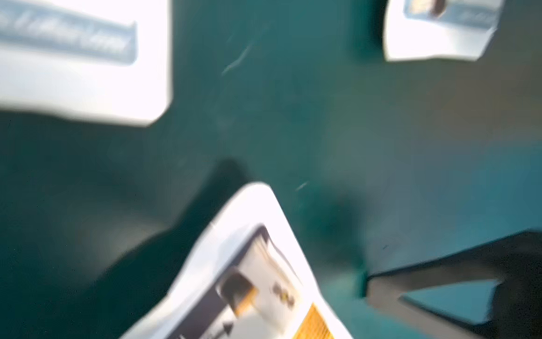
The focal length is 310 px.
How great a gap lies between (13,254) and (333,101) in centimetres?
11.5

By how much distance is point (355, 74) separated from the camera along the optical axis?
0.440 feet

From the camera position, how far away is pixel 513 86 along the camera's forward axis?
23.1 centimetres

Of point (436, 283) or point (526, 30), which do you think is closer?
point (436, 283)

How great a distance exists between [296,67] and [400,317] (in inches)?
5.45

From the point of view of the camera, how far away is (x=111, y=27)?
6.9cm

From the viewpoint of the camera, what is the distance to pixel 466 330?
0.561ft

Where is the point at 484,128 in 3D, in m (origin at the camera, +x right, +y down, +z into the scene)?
(0.124, -0.021, 0.219)

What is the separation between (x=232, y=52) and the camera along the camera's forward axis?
97mm

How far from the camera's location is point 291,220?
5.01 inches

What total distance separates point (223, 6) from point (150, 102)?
0.033 metres

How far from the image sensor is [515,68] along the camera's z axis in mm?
226

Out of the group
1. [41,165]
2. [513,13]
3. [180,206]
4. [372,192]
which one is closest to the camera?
[41,165]

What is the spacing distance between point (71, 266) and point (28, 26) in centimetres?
5.4

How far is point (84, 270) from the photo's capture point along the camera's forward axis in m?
0.077

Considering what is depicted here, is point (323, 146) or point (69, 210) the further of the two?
point (323, 146)

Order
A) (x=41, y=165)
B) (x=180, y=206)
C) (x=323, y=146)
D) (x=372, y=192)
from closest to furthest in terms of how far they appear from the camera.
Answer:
(x=41, y=165), (x=180, y=206), (x=323, y=146), (x=372, y=192)

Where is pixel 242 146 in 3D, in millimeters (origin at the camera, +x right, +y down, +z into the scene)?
(-10, -7, 105)

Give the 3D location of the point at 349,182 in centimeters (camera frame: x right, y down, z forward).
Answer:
(3.3, 0.6, 14.6)

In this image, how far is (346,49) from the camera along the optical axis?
128mm

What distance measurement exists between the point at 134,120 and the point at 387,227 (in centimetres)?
14.1

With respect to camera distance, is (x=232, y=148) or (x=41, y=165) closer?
(x=41, y=165)

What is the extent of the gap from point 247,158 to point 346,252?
3.02 inches
